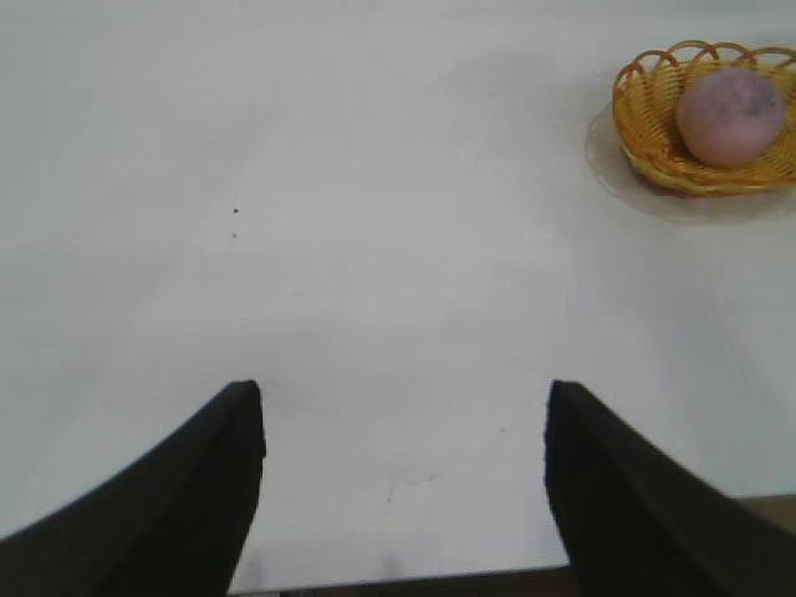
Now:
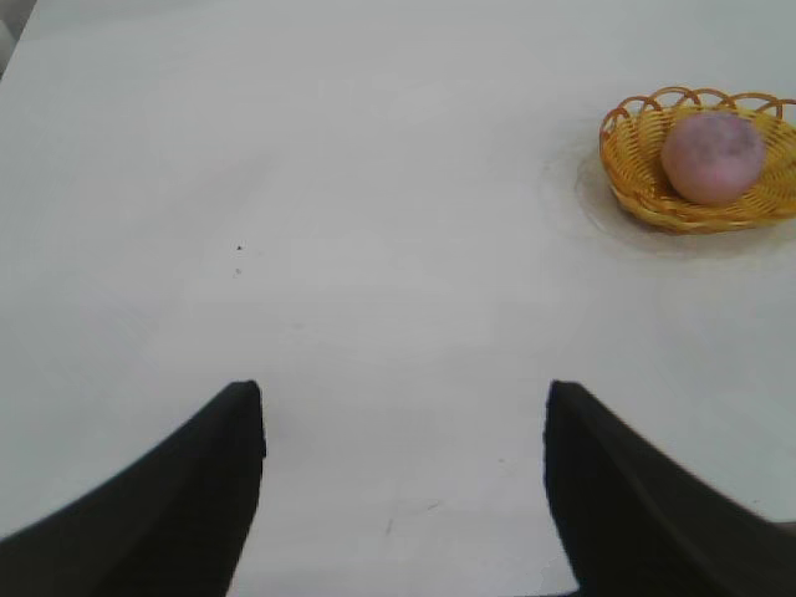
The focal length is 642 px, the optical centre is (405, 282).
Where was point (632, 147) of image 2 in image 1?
[646, 105]
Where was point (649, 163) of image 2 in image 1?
[663, 122]
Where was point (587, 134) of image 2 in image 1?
[598, 91]
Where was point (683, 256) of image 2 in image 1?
[695, 221]
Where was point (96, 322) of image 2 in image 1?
[88, 286]
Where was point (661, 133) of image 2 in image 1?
[676, 90]
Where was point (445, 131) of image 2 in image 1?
[450, 86]
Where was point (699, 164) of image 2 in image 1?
[716, 124]
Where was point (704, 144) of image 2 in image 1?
[722, 103]
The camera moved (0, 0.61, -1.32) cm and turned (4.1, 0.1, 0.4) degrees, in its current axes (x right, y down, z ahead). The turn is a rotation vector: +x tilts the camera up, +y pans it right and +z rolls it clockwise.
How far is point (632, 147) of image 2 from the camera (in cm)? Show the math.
In image 1: (646, 105)
Lens distortion: small
Without the rotation = (646, 105) rotated by (-4.1, -0.1, -0.4) degrees = (640, 152)
Disparity in x = 640 - 632 = 8 px, too small to triangulate
Depth: about 46.4 cm
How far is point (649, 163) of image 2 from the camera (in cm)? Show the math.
In image 1: (663, 122)
Lens distortion: small
Without the rotation = (663, 122) rotated by (-4.1, -0.1, -0.4) degrees = (657, 168)
Disparity in x = 657 - 649 = 8 px, too small to triangulate
Depth: about 46.5 cm
